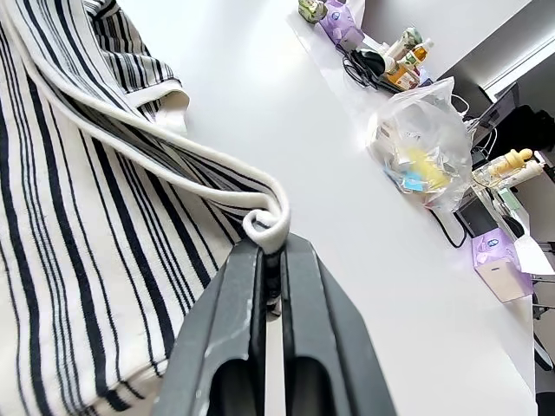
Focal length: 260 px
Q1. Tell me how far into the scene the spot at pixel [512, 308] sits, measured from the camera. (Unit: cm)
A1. I'd estimate 55.7 cm.

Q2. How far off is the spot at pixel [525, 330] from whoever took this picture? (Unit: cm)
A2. Roughly 54.9 cm from the viewpoint.

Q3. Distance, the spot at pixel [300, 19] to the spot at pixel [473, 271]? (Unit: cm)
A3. That's roughly 70.7 cm.

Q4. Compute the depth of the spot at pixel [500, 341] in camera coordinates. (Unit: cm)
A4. Estimated at 44.5 cm.

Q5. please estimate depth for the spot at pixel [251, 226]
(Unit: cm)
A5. Maybe 8.2 cm.

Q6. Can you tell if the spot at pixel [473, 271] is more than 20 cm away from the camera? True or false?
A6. True

